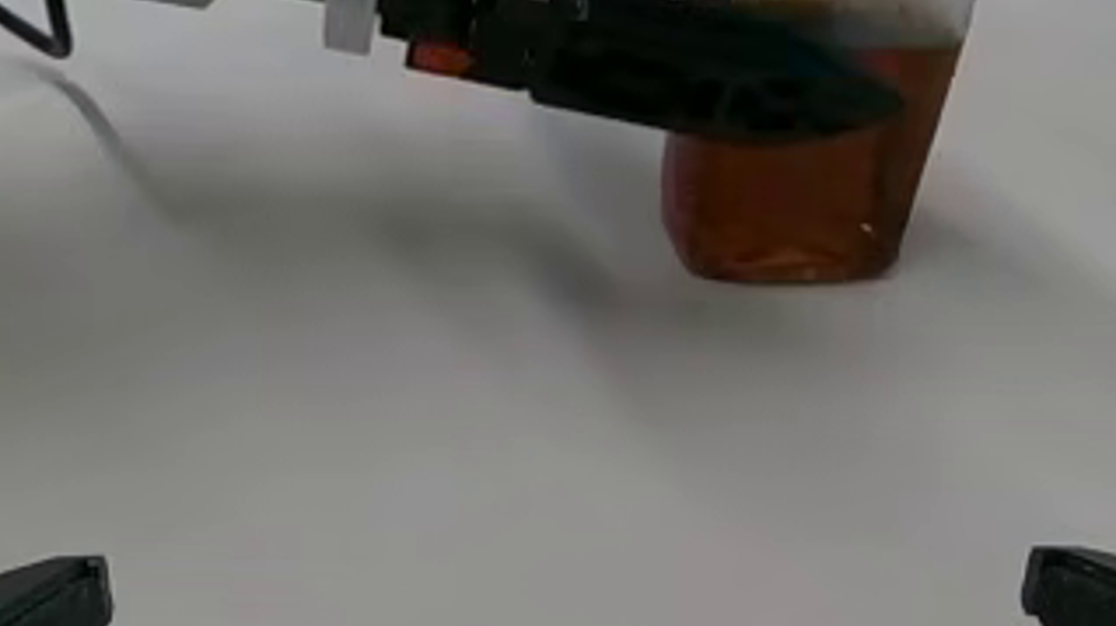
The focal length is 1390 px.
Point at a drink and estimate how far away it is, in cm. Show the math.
Location: (806, 208)
Edge pixels: (666, 162), (925, 162)
Size in pixels = 925 - 666 = 259 px
Actual size: about 5.9 cm
Depth = focal length * actual size / size in pixels = 1390 * 5.9 / 259 = 31.7 cm
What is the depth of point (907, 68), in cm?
29.7
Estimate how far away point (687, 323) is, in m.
0.32
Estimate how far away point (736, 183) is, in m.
0.31
